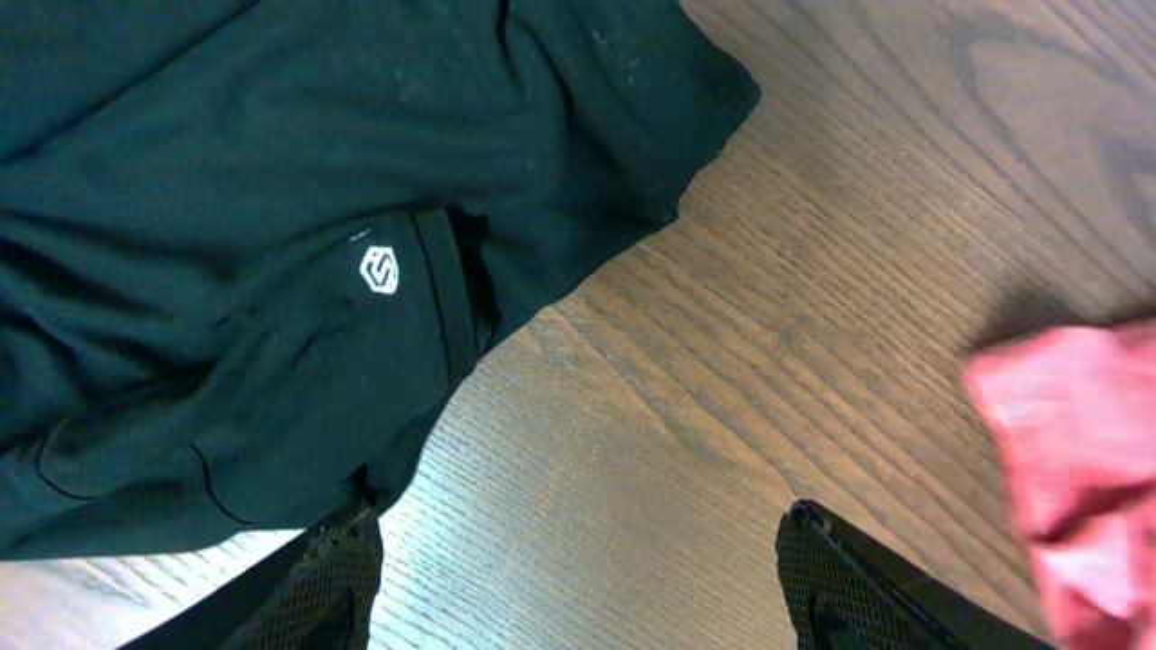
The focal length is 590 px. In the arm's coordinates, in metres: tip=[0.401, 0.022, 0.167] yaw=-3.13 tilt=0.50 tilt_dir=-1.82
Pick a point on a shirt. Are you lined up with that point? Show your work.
Shirt: pixel (1084, 450)
Going straight down, the gripper lands at: (527, 410)
Offset right in the image ≈ 0.283 m
Offset up in the image ≈ -0.022 m
Image right, in the arm's axes = (cos(yaw), sin(yaw)) = (cos(-3.13), sin(-3.13)) = (-1.000, -0.012)
Image up, in the arm's axes = (-sin(yaw), cos(yaw)) = (0.012, -1.000)
Move = offset right × image right + offset up × image up = 0.283 × (-1.000, -0.012) + (-0.022) × (0.012, -1.000) = (-0.283, 0.019) m
New position = tip + move = (0.401, 0.022) + (-0.283, 0.019) = (0.118, 0.041) m
Distance to move = √((-0.283)² + 0.019²) = 0.284 m
Lined up (within 0.02 m)? 0.284 ≥ 0.02, so no
